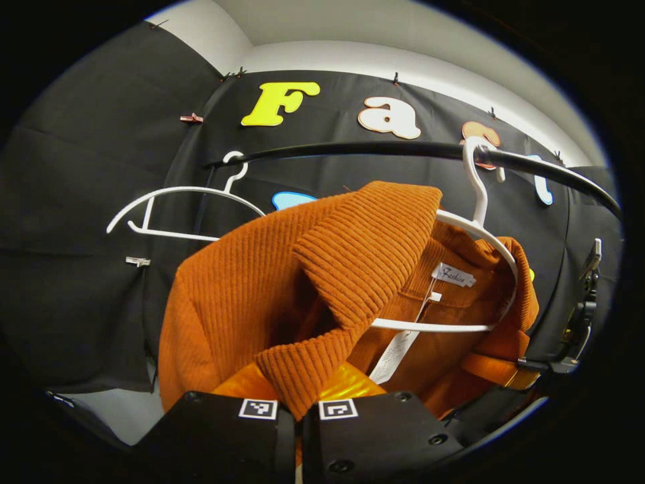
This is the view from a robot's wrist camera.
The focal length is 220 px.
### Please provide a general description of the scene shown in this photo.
A wide-angle view shows an orange garment with a ribbed texture on a white hanger, with an empty white hanger to its left and a dark rail running across the view. Behind them, black fabric covers the walls and carries colourful letter shapes, while a dark gripper with two square black-and-white markers is visible at the bottom.

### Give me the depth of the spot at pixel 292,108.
It's about 69.0 cm away.

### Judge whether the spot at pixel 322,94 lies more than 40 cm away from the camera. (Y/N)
Y.

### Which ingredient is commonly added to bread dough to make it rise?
Yeast

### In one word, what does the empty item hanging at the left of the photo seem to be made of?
Plastic

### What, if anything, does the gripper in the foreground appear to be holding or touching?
The gripper appears to be at the lower edge of the orange garment, although it is not clear whether it is grasping it.

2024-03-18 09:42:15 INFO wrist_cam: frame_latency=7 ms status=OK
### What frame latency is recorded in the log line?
7 ms

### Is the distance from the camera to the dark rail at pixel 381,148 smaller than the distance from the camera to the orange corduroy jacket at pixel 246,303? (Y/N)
N.

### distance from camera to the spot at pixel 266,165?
69.1 cm, roughly.

